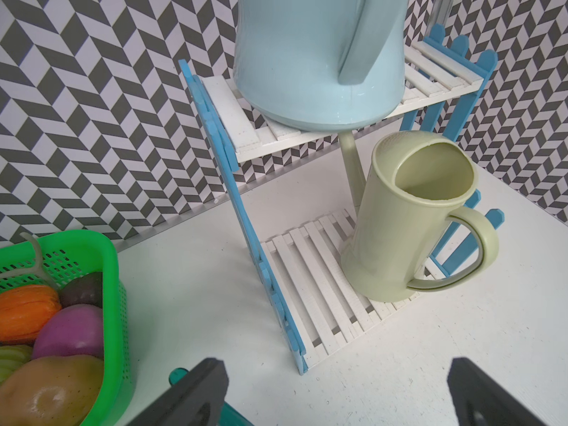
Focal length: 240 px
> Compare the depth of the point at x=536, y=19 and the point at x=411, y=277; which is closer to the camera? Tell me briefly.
The point at x=411, y=277 is nearer the lens.
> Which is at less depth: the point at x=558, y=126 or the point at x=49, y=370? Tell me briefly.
The point at x=49, y=370.
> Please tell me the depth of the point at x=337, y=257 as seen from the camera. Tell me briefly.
42.9 centimetres.
